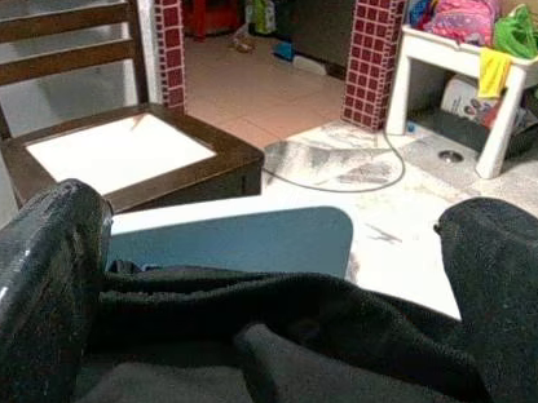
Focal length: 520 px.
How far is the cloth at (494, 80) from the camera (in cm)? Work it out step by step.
Real size ~ 13.2 cm
Edges: (493, 97), (496, 50)
Size in pixels = sqrt((496 - 493)**2 + (97 - 50)**2) = 47 px
Depth = focal length * real size / size in pixels = 520 * 13.2 / 47 = 146.0 cm
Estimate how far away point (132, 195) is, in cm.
86.0
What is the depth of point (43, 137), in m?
1.040
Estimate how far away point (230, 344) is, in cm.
26.7
